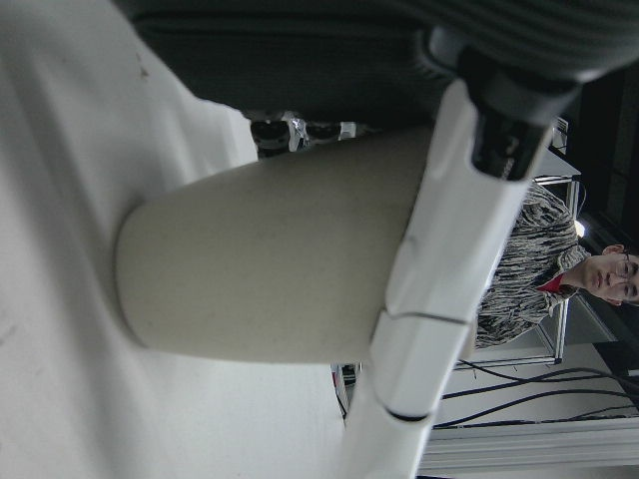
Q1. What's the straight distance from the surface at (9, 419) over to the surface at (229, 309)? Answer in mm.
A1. 53 millimeters

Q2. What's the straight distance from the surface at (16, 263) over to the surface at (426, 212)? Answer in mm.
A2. 95 millimeters

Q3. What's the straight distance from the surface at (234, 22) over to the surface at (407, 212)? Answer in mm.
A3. 55 millimeters

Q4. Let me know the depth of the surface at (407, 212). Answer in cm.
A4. 10.8 centimeters

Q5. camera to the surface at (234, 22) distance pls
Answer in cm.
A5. 7.9 centimeters

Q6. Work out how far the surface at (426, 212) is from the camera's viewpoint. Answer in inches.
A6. 3.3 inches

